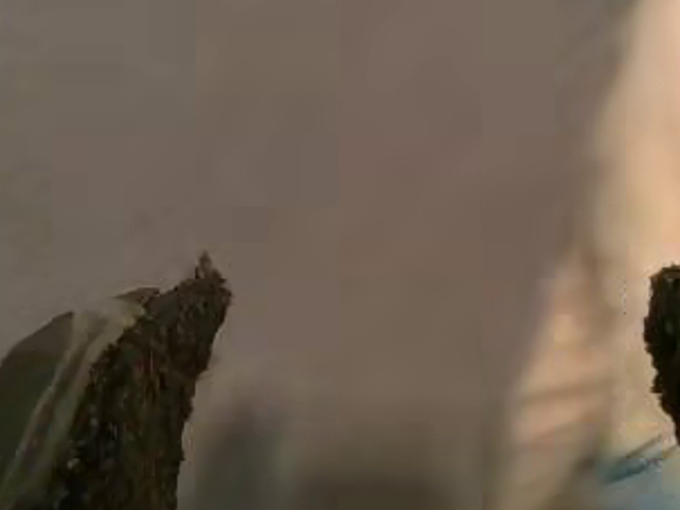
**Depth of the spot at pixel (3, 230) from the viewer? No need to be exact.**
Roughly 20 cm from the viewpoint.

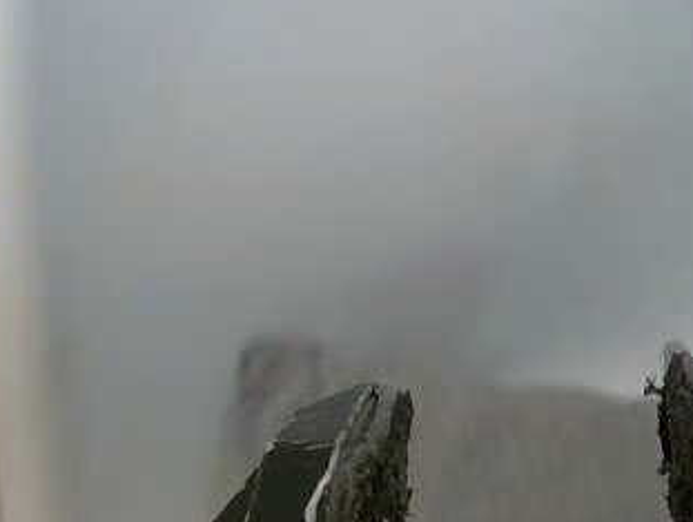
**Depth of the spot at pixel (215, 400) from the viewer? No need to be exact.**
Roughly 34 cm from the viewpoint.

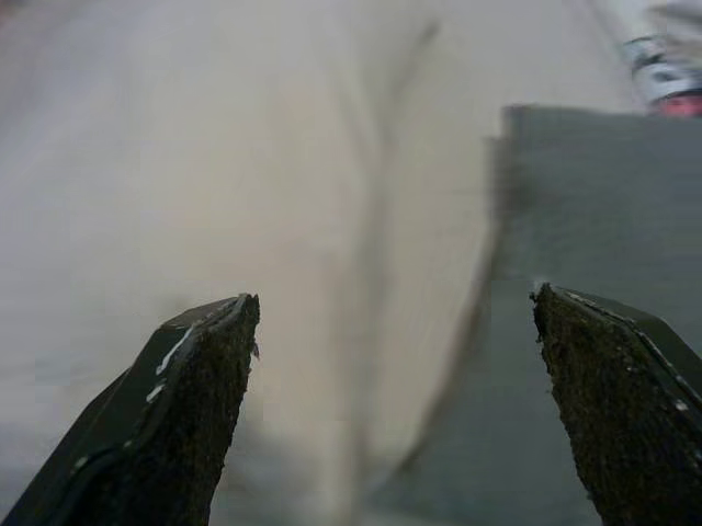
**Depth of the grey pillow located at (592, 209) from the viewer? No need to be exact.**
Roughly 31 cm from the viewpoint.

